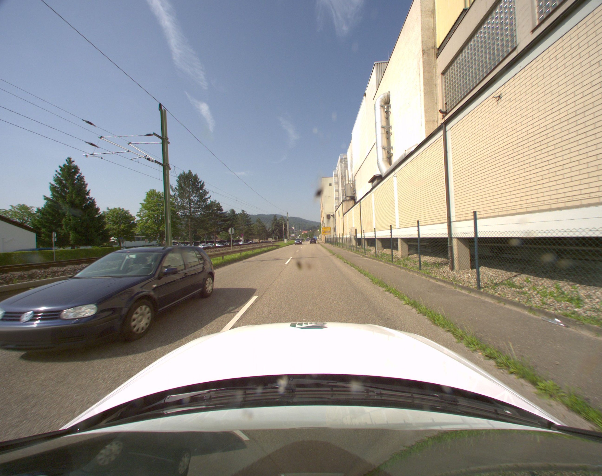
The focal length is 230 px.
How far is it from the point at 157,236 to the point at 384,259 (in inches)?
1742

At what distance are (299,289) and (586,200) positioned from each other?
6132mm

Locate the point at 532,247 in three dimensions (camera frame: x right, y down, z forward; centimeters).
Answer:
(699, 33, 692)

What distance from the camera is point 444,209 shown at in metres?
7.86

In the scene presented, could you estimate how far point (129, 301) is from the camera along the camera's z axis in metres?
4.00

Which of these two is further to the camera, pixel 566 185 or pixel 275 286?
pixel 275 286

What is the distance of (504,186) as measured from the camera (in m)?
5.33

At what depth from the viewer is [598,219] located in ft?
11.7

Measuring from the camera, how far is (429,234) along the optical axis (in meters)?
9.06

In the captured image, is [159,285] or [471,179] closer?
[159,285]

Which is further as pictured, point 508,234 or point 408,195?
point 408,195

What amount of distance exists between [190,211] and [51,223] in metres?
21.1

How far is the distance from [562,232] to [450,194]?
11.7 ft

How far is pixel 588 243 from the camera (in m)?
5.47

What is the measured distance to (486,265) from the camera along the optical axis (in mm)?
7538

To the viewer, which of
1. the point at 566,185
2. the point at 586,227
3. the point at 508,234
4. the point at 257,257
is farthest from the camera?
the point at 257,257

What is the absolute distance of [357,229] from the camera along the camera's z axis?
25435 mm

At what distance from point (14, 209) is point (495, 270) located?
66.8 m

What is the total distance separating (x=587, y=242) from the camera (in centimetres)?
516

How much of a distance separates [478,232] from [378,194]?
10.2 metres

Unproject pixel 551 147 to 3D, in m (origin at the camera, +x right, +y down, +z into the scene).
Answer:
(4.65, -1.66, 4.24)

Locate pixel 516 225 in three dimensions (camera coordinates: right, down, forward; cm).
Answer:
(475, -24, 507)

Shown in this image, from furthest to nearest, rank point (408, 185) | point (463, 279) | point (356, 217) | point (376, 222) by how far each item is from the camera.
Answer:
point (356, 217) → point (376, 222) → point (408, 185) → point (463, 279)
